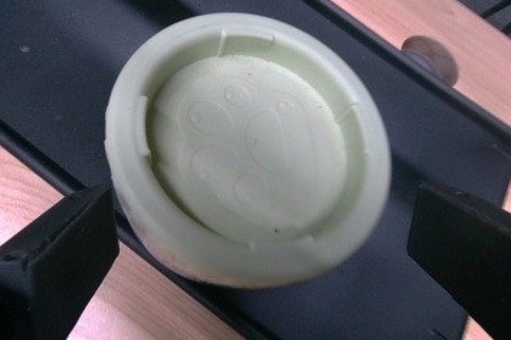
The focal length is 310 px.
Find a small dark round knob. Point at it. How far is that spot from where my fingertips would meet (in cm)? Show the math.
Where the fingertips would meet: at (257, 189), depth ≈ 11.2 cm
Small dark round knob: at (429, 58), depth ≈ 24.2 cm
Forward = object depth - fingertip depth = 24.2 - 11.2 = 13.0 cm
Right of the fingertips ≈ 14.4 cm
Down from the fingertips ≈ -9.4 cm
Total distance = √(forward² + right² + down²) = √(13.0² + 14.4² + (-9.4)²) = 21.6 cm
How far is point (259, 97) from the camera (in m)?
0.099
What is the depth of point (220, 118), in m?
0.093
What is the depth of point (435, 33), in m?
0.254
